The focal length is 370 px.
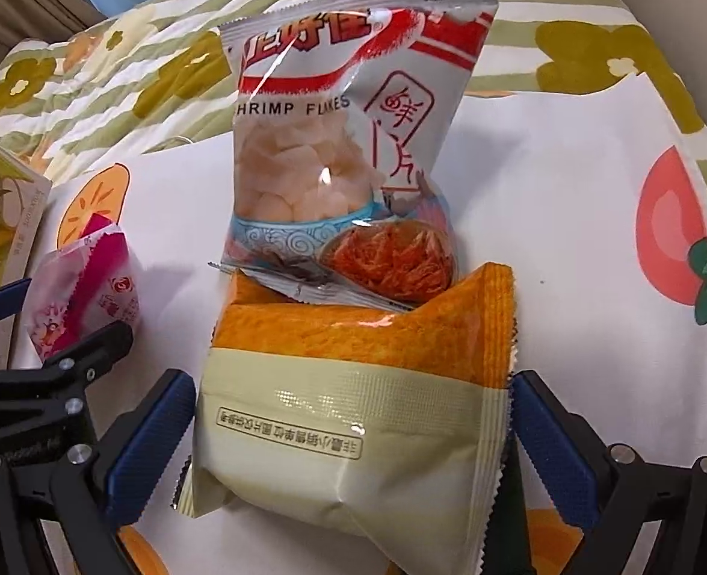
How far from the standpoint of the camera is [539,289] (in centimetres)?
13.7

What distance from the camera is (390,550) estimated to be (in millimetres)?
79

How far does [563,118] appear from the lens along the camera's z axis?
0.157m

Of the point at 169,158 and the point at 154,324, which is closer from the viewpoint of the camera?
the point at 154,324

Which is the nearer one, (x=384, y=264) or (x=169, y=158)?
(x=384, y=264)

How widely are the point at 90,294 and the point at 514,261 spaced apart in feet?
0.635

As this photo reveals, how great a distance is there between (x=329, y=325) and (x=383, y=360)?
0.018 metres

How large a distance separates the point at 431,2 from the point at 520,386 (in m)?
0.125

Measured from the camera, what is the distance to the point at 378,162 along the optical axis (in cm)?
10.5

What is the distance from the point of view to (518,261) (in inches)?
5.61

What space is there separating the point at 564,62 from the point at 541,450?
0.512m

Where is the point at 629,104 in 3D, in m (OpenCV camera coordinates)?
(0.147, -0.093, 0.135)

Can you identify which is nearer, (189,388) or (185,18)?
(189,388)

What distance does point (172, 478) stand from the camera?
0.142 meters

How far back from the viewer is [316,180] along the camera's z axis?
0.365 ft

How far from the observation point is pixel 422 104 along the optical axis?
0.103 m

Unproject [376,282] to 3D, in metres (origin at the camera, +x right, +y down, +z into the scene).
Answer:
(0.007, -0.002, 0.117)

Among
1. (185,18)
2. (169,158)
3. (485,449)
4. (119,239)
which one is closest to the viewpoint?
(485,449)

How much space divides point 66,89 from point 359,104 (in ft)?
3.728

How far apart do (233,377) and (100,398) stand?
13.2 centimetres

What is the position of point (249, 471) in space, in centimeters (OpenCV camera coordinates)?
(-2.7, 4.9, 8.7)

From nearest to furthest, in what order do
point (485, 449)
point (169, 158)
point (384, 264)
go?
1. point (485, 449)
2. point (384, 264)
3. point (169, 158)

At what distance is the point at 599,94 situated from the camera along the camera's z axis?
150mm
